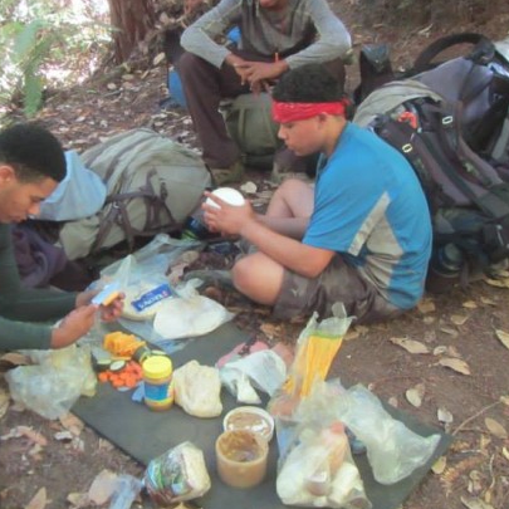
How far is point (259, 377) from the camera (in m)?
2.625
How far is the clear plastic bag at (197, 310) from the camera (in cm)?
304.9
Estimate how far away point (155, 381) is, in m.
2.479
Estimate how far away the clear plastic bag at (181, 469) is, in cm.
210.5
